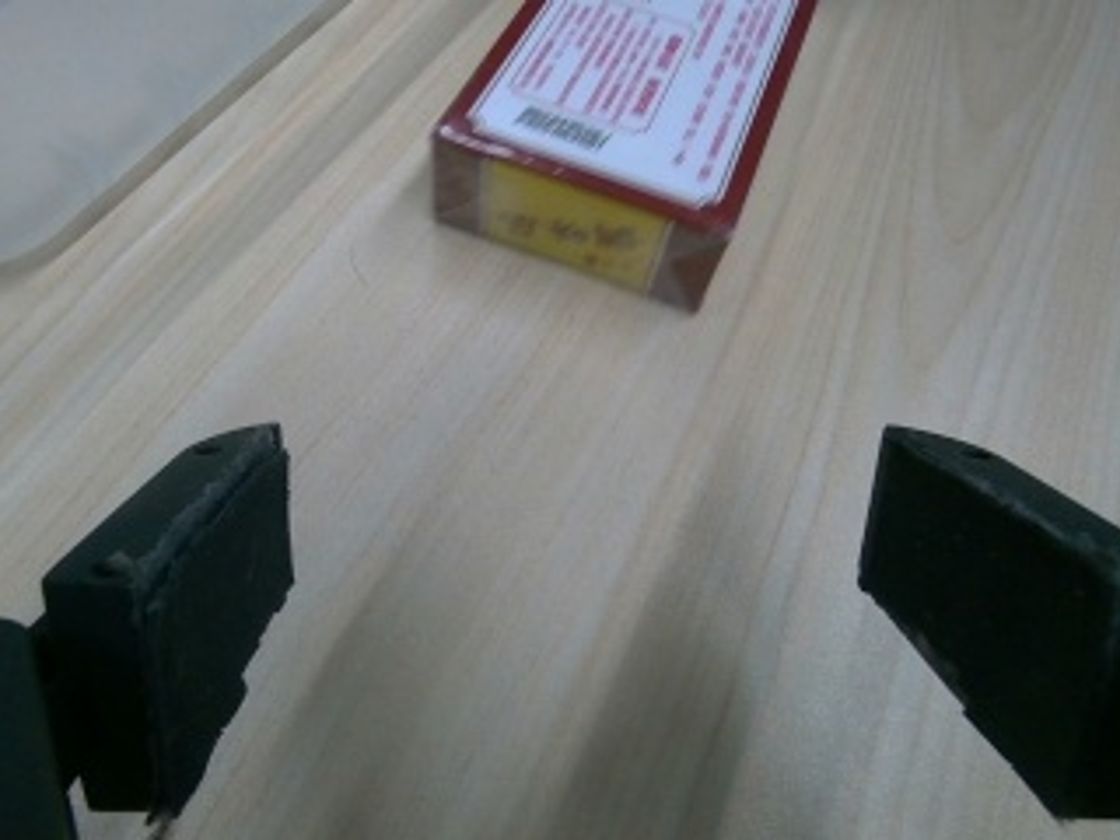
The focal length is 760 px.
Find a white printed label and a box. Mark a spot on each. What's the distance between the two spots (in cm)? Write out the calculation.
White printed label: at (628, 89), depth ≈ 14.8 cm
Box: at (600, 131), depth ≈ 14.2 cm
Difference across the image ≈ 1.2 cm
Depth difference = 14.8 − 14.2 = 0.6 cm
Distance = √(difference across the image² + depth difference²) = √(1.2² + 0.6²) = 1.3 cm
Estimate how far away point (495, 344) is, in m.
0.149
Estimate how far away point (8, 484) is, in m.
0.128
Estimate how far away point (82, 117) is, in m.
0.136
